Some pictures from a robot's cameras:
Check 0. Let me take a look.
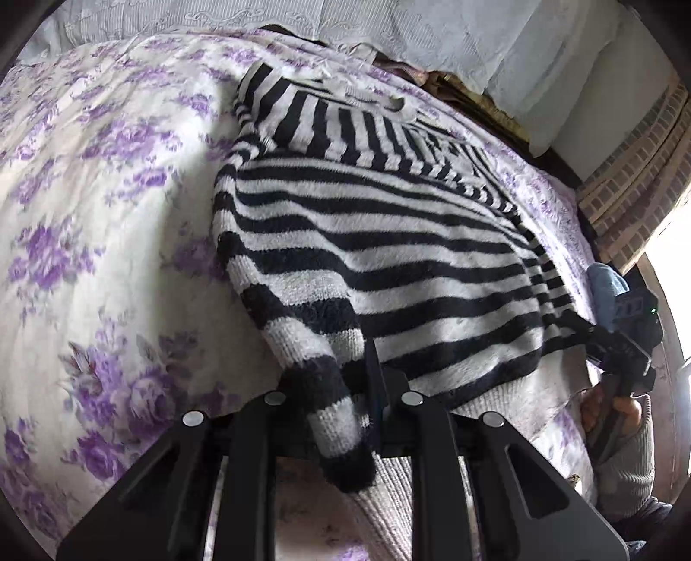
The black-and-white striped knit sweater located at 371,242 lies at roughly 16 centimeters from the camera.
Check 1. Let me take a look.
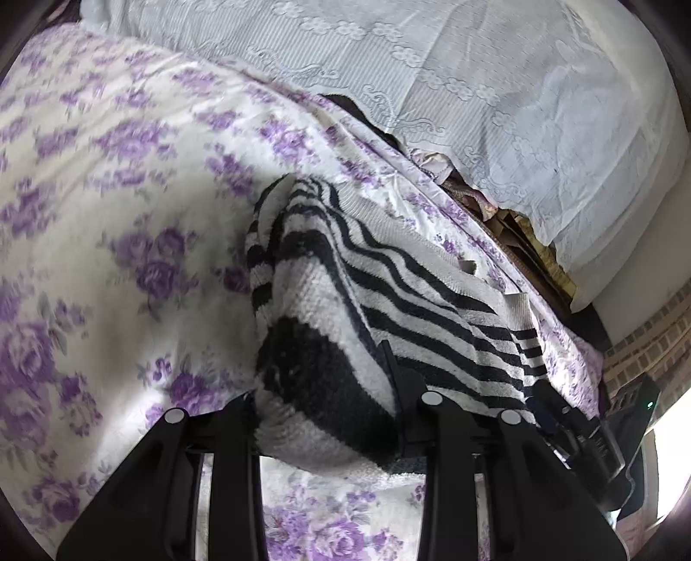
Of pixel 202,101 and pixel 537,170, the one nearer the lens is pixel 202,101.
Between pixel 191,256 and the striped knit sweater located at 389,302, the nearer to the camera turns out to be pixel 191,256.
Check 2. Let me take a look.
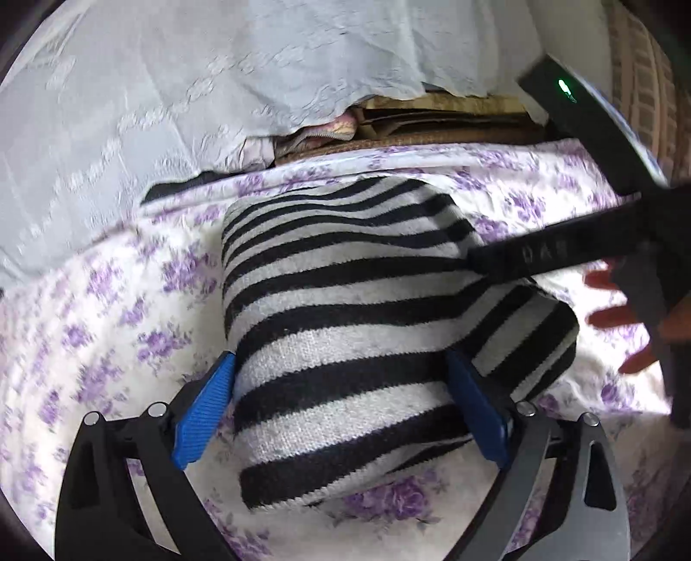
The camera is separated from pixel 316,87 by 36 centimeters.
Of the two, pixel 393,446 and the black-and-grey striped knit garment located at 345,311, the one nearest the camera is pixel 393,446.
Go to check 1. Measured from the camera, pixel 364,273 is 18 centimeters away.
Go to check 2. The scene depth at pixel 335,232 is 16 centimeters.
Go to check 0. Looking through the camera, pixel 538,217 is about 46 centimeters away.
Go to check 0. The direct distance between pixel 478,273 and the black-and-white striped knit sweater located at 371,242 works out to 10 centimeters.
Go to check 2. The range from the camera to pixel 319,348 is 10 centimeters.
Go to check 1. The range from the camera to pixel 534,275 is 57 centimeters.
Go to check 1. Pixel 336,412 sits 7 centimeters from the camera.
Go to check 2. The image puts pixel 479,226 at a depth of 22 centimeters.
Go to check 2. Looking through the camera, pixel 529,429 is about 5 centimeters away.
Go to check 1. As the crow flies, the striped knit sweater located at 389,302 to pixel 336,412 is 11 centimeters.
